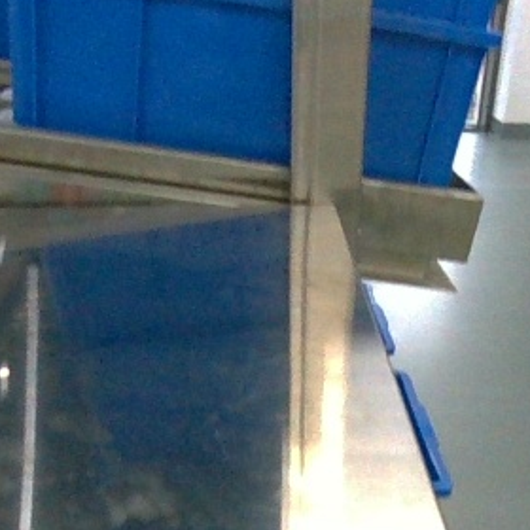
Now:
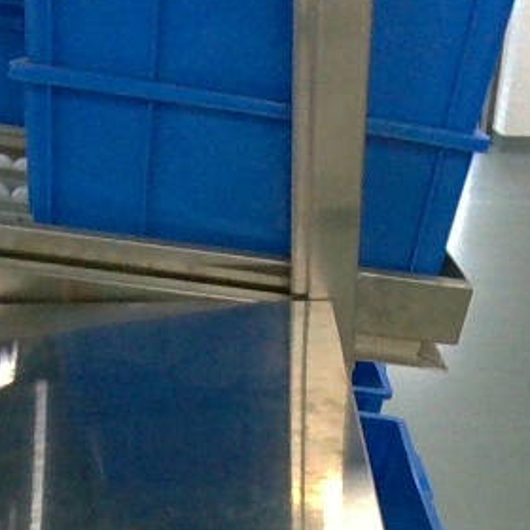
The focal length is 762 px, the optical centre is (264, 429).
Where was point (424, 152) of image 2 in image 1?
[433, 49]
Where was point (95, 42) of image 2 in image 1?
out of view
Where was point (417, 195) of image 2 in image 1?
[425, 98]
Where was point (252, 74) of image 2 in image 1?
out of view
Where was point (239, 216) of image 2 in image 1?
[236, 122]
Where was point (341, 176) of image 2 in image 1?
[345, 63]
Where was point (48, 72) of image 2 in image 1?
out of view
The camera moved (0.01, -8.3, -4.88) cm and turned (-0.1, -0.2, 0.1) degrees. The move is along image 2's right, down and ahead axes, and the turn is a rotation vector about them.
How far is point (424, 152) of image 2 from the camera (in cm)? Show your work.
Same point in image 1: (433, 49)
Lens distortion: small
With the camera's turn undone = (433, 49) rotated by (0.1, 0.2, -0.1) degrees = (435, 47)
Parallax in y = 47 - 152 = -105 px
Pixels from centre = 47 - 429 = -382 px
Depth = (focal length · move down - pixels from centre · move ahead) / parallax = (762 · (-8.3) - (-382) · (-4.88)) / (-105) = (-6324.6 - 1864.16) / (-105) = -8188.76 / (-105) = 78.0 cm
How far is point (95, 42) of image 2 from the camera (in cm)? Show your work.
Same point in image 1: out of view, so can't triangulate
Depth ≈ 72.9 cm
